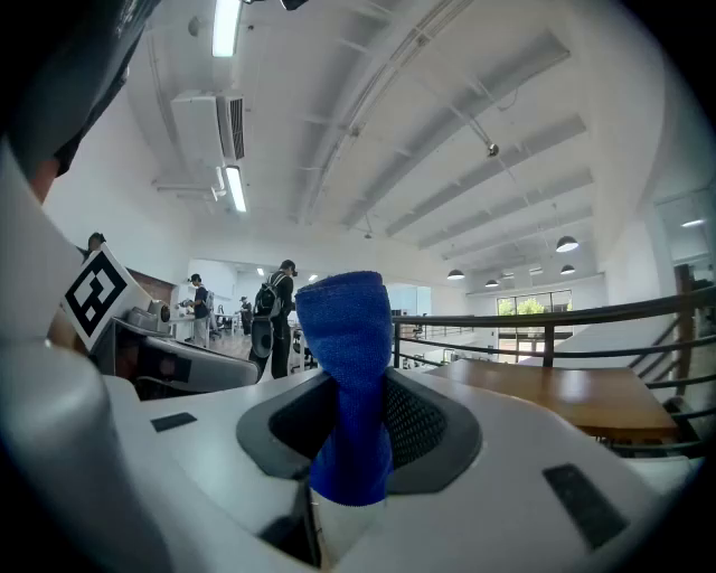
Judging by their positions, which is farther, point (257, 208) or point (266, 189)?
point (257, 208)

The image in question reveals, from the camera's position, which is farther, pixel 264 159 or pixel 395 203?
pixel 395 203

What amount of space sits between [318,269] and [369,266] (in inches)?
62.66

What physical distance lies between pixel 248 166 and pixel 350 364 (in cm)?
374.5

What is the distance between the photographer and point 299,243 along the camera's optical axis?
432.9 centimetres

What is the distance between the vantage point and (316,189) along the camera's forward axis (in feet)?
9.967

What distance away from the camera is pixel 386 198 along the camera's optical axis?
3.731 metres

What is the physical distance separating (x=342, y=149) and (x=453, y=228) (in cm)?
407.6

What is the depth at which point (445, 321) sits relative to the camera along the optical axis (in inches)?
50.94

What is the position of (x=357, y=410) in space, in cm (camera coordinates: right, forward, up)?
(-0.1, 8.7, -7.5)

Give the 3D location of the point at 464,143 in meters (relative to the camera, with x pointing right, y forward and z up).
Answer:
(1.810, 2.125, 2.406)

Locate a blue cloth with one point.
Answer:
(346, 330)

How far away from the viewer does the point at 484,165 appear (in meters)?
2.509

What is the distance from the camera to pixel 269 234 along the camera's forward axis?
13.104 feet

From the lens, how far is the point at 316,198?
316.9cm

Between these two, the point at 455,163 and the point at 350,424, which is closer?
the point at 350,424

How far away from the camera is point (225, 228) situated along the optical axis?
3.508 meters

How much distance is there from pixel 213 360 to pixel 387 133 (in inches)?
125.29
